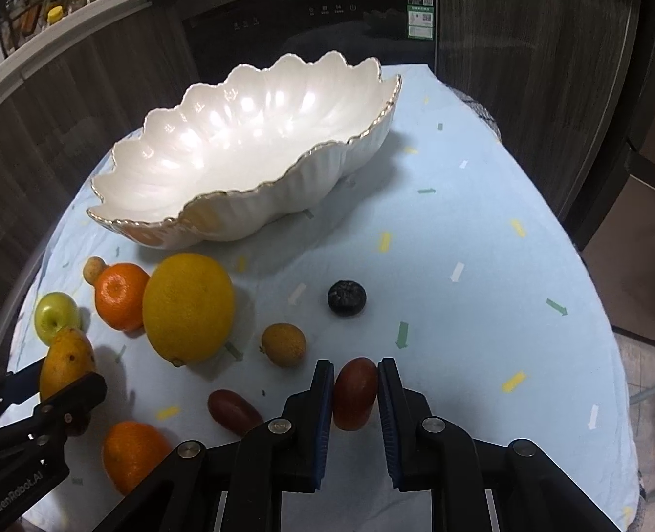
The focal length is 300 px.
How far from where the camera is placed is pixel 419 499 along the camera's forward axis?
0.325ft

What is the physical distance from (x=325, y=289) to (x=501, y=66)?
19.25 inches

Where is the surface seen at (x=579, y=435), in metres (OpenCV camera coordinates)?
(0.126, 0.084, 0.093)

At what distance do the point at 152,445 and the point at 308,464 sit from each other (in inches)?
4.06

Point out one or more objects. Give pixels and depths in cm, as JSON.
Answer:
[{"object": "small oval fruit", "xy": [355, 393], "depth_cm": 10.4}]

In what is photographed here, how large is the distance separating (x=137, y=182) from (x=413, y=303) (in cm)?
27.7

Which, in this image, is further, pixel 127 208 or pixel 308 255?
pixel 127 208

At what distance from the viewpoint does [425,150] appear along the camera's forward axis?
24.3cm

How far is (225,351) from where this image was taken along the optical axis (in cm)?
16.2

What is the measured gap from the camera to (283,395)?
0.466 feet

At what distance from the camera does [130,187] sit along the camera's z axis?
24.1 cm

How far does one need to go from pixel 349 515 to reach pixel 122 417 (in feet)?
0.49

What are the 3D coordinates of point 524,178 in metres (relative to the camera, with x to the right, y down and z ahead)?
(0.159, -0.076, 0.201)

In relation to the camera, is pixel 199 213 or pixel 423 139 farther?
pixel 423 139

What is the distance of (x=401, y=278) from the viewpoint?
0.17m

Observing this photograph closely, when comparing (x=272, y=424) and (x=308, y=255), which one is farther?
(x=308, y=255)

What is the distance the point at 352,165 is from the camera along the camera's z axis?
7.44 inches

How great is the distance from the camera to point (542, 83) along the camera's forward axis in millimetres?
339
